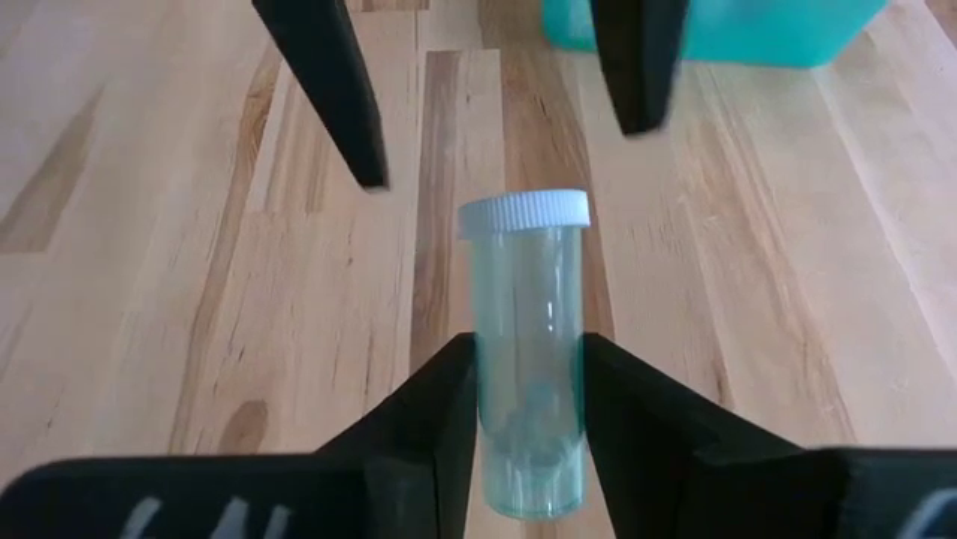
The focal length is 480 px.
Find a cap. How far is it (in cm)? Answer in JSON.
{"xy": [530, 210], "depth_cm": 9.0}
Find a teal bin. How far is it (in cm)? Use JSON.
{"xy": [766, 32], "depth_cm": 25.3}
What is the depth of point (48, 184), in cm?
24.4
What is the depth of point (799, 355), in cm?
19.6
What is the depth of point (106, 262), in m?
0.22
